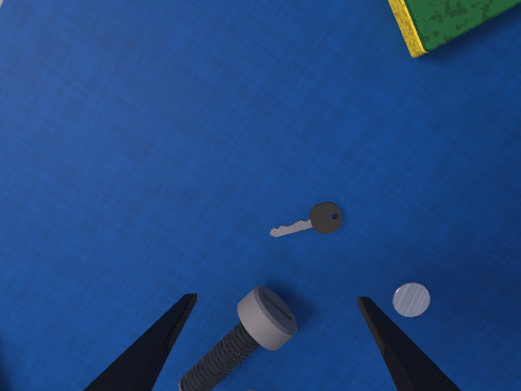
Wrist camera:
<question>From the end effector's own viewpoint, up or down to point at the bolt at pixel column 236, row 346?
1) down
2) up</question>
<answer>1)</answer>
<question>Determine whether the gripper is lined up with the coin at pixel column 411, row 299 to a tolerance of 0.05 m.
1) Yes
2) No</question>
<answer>2)</answer>
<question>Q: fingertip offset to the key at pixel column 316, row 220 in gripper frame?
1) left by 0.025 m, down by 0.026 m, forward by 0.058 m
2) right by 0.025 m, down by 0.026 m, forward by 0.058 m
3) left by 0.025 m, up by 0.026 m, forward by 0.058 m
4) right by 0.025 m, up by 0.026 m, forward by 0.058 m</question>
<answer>4)</answer>
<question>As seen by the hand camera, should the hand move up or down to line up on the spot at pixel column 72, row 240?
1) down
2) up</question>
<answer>2)</answer>
